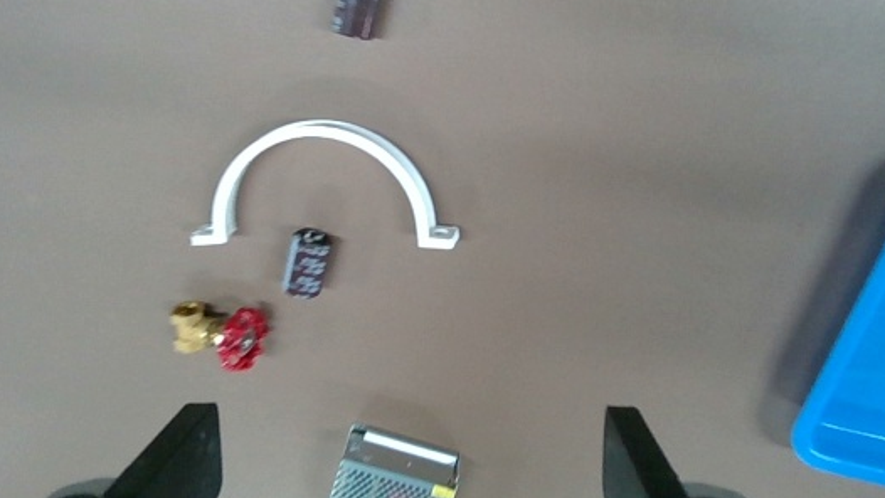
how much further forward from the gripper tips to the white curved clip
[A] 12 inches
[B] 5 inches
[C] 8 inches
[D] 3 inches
A
